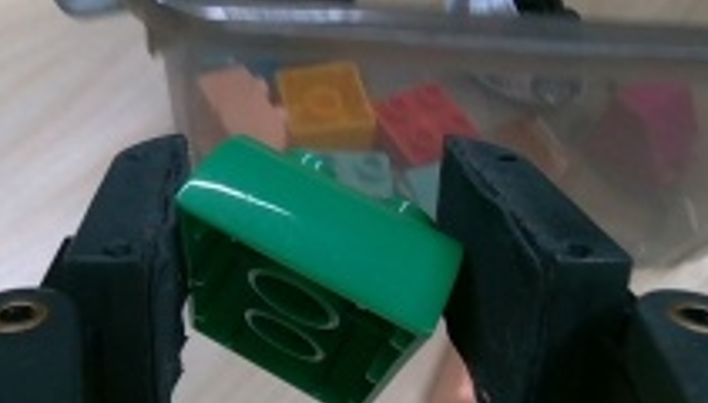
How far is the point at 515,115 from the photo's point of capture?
7.42 inches

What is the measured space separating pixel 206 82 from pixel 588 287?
0.121 metres

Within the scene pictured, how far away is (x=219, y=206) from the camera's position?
0.288 feet

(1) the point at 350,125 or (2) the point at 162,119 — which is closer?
(1) the point at 350,125

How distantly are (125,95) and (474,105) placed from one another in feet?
0.539

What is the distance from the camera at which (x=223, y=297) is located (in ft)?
0.323

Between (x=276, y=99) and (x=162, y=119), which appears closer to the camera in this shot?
(x=276, y=99)

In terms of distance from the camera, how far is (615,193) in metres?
0.232

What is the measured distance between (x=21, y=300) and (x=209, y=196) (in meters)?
0.026

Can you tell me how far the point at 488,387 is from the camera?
0.092 m

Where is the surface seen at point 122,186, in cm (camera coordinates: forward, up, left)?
(8.8, 0.2, 2.9)

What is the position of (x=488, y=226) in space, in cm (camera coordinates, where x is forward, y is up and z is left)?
(9.1, -0.3, -1.6)

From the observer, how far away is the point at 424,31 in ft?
0.493

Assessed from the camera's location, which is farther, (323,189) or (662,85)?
(662,85)

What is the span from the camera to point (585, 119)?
0.633ft

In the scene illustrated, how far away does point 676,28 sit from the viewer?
165 mm

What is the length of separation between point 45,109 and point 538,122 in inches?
7.57

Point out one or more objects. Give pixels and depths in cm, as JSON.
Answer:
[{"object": "green brick", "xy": [313, 270], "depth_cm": 8.7}]
